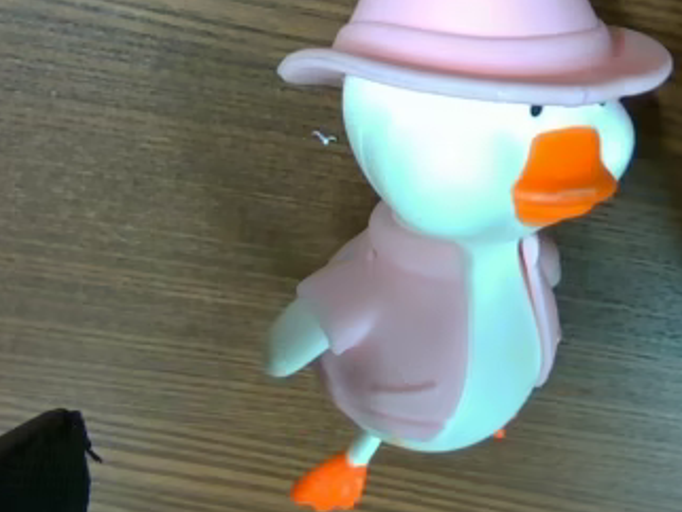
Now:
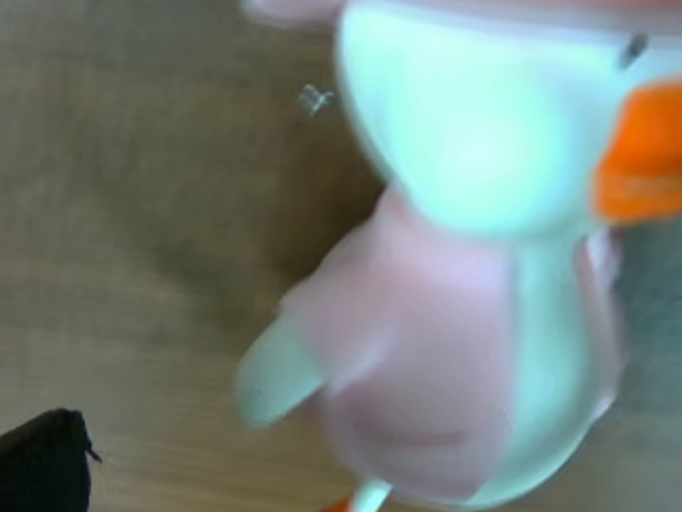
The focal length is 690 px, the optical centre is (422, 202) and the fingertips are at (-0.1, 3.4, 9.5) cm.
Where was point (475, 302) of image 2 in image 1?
[440, 285]
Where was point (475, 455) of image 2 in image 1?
[439, 401]
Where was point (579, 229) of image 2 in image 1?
[512, 232]
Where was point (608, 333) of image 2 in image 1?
[543, 313]
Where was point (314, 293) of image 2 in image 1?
[323, 279]
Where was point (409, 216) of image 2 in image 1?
[394, 222]
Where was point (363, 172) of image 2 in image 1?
[359, 196]
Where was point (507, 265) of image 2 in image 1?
[462, 258]
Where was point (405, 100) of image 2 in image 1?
[388, 143]
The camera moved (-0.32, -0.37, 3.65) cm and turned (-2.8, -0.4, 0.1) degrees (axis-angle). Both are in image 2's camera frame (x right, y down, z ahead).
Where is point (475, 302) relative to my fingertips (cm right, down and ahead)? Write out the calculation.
Same point in image 1: (440, 285)
Lens distortion: small
Without the rotation = (440, 285) rotated by (2.8, 0.4, -0.1) degrees = (445, 251)
Disparity in y = 251 - 302 = -51 px
Pixels from centre = 251 - 202 = 49 px
Depth = (focal length × move down - pixels from centre × move ahead) / disparity = (690 × (-0.37) - 49 × 3.65) / (-51) = (-255.3 - 178.85) / (-51) = -434.15 / (-51) = 8.5 cm
Right of the camera = (x - centre x) × depth / focal length = (475 - 422) × 8.5 / 690 = 0.7 cm
Down from the camera = (y - centre y) × depth / focal length = (302 - 202) × 8.5 / 690 = 1.2 cm
From the fingertips = (right, down, depth) - fingertips = (0.7, 1.2, 8.5) - (-0.1, 3.4, 9.5) = (0.8, -2.2, -1.0) cm
Is that point where the fingertips would close? no
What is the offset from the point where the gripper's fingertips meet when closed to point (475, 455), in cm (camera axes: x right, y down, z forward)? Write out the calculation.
Same point in image 1: (439, 401)
Lens distortion: small
Without the rotation = (439, 401) rotated by (2.8, 0.4, -0.1) degrees = (444, 365)
Disparity in y = 365 - 455 = -90 px
Pixels from centre = 365 - 202 = 163 px
Depth = (focal length × move down - pixels from centre × move ahead) / disparity = (690 × (-0.37) - 163 × 3.65) / (-90) = (-255.3 - 594.95) / (-90) = -850.25 / (-90) = 9.4 cm
Right of the camera = (x - centre x) × depth / focal length = (475 - 422) × 9.4 / 690 = 0.7 cm
Down from the camera = (y - centre y) × depth / focal length = (455 - 202) × 9.4 / 690 = 3.4 cm
From the fingertips = (right, down, depth) - fingertips = (0.7, 3.4, 9.4) - (-0.1, 3.4, 9.5) = (0.8, 0.0, -0.1) cm
Is that point where the fingertips would close? yes
